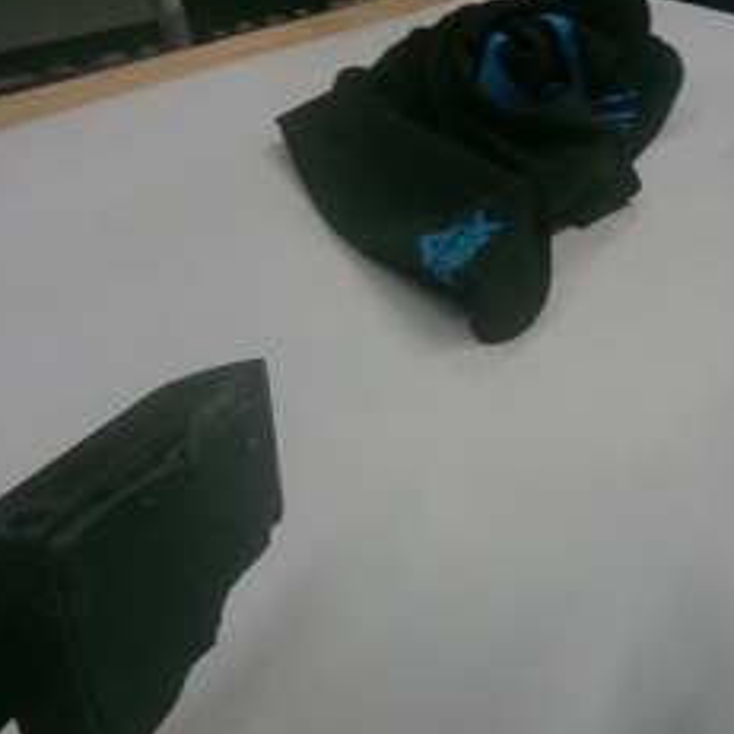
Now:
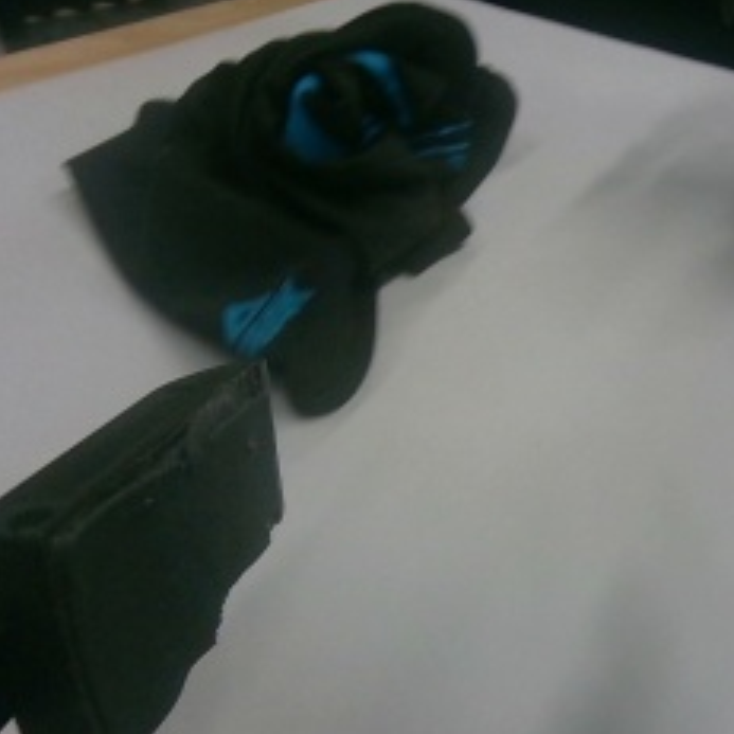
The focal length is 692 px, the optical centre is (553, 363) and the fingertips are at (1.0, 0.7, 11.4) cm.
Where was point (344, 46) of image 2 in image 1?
[530, 7]
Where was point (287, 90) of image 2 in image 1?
[481, 43]
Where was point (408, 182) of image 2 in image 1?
[587, 133]
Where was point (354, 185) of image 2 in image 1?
[538, 132]
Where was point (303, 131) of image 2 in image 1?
[494, 79]
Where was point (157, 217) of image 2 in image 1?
[358, 159]
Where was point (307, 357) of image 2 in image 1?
[498, 281]
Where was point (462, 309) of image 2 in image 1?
[631, 259]
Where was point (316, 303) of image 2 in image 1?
[504, 234]
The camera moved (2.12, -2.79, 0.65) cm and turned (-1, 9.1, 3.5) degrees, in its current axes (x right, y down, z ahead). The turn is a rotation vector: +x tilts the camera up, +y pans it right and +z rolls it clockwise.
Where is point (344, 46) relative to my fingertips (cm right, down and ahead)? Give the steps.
In image 1: (530, 7)
Lens distortion: small
Corrected for the turn = (530, 7) rotated by (1, -9.1, -3.5) degrees = (395, -11)
Parallax in y = -11 − 46 = -57 px
Pixels from centre = -11 − 363 = -374 px
Depth = (focal length × move down − pixels from centre × move ahead) / parallax = (692 × (-2.79) − (-374) × 0.65) / (-57) = (-1930.68 − (-243.1)) / (-57) = -1687.58 / (-57) = 29.6 cm
Right of the camera ≈ -9.0 cm
Down from the camera ≈ -13.7 cm
Offset = (right, down, depth) − fingertips = (-9.0, -13.7, 29.6) − (1.0, 0.7, 11.4) = (-10.0, -14.4, 18.2) cm
Between the fingers? no
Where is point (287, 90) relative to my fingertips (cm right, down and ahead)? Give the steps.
In image 1: (481, 43)
Lens distortion: small
Corrected for the turn = (481, 43) rotated by (1, -9.1, -3.5) degrees = (345, 26)
Parallax in y = 26 − 90 = -64 px
Pixels from centre = 26 − 363 = -337 px
Depth = (focal length × move down − pixels from centre × move ahead) / parallax = (692 × (-2.79) − (-337) × 0.65) / (-64) = (-1930.68 − (-219.05)) / (-64) = -1711.63 / (-64) = 26.7 cm
Right of the camera = (x − centre x) × depth / focal length = (287 − 553) × 26.7 / 692 = -10.3 cm
Down from the camera = (y − centre y) × depth / focal length = (90 − 363) × 26.7 / 692 = -10.5 cm
Offset = (right, down, depth) − fingertips = (-10.3, -10.5, 26.7) − (1.0, 0.7, 11.4) = (-11.3, -11.2, 15.3) cm
Between the fingers? no
